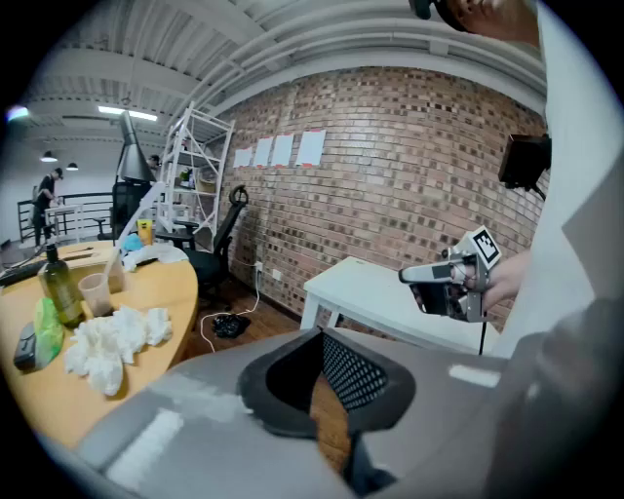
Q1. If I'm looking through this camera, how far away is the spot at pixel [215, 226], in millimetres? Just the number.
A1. 1725

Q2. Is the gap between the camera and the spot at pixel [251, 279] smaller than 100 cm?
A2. no

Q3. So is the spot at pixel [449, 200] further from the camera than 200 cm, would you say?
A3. no

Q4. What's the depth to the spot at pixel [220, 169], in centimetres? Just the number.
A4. 154.0

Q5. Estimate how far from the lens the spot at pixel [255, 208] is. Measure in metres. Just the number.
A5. 1.373

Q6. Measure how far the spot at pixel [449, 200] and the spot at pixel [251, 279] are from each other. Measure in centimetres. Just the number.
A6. 183.7

